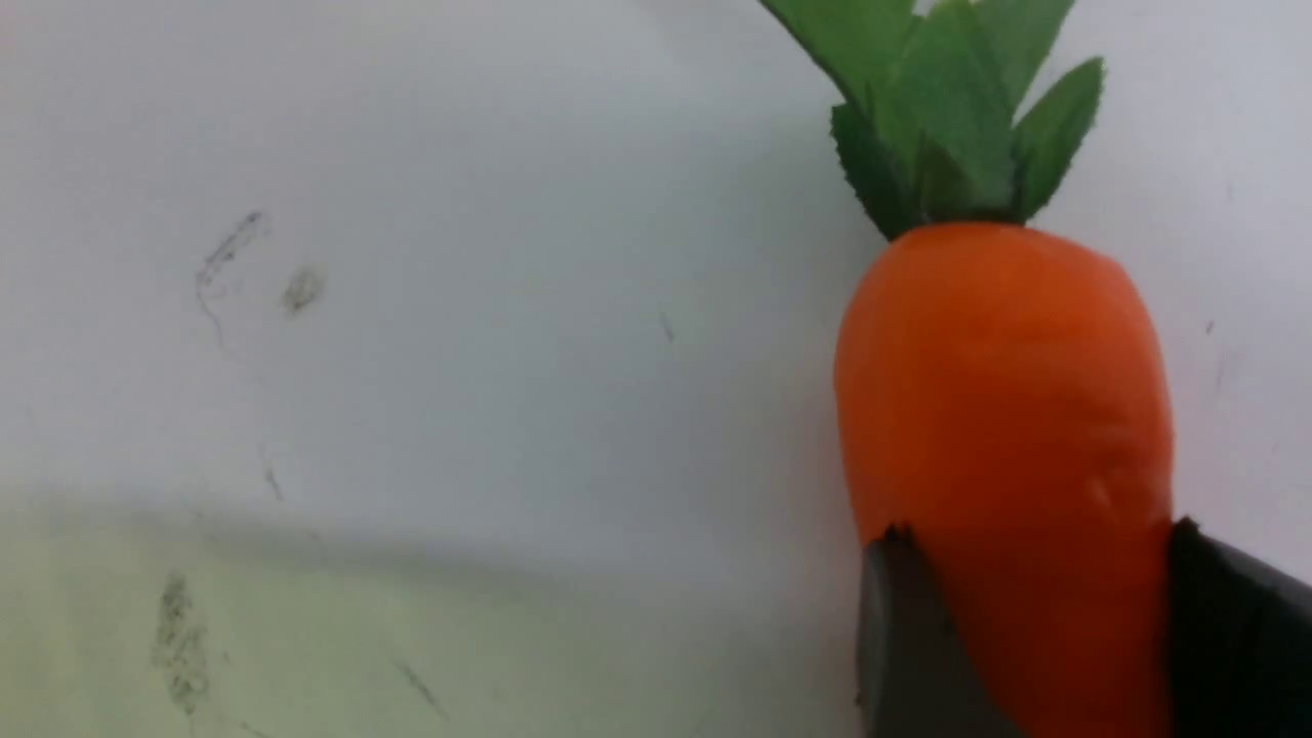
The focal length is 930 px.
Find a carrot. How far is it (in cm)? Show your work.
Location: (999, 377)
Edges: (835, 390), (1155, 335)
Size in pixels = √((1155 - 835)² + (390 - 335)²) = 325 px
Real size ≈ 4.1 cm
Distance = focal length × real size / size in pixels = 930 × 4.1 / 325 = 11.7 cm
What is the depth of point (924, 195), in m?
0.127
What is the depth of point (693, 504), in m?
0.148
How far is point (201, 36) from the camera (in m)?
0.182
